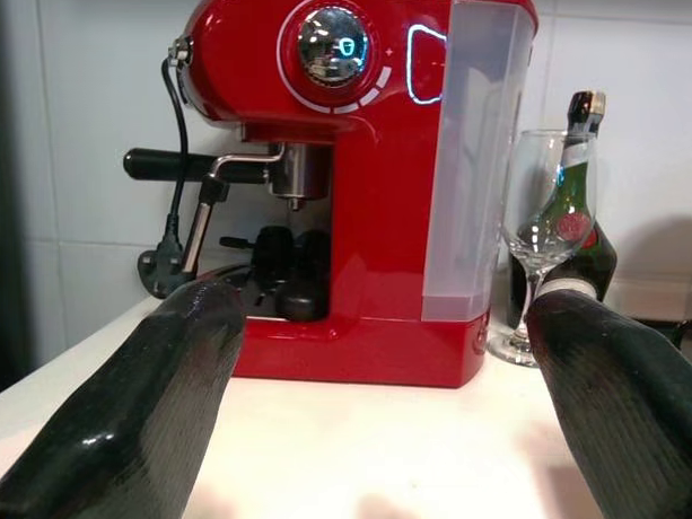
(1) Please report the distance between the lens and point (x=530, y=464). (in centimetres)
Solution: 25.4
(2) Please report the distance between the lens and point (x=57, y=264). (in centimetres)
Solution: 55.3
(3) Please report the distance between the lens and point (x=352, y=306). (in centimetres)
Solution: 33.5
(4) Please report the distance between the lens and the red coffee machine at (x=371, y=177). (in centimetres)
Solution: 31.3
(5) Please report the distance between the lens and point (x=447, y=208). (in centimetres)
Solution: 31.7
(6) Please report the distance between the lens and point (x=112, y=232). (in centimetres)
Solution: 54.4
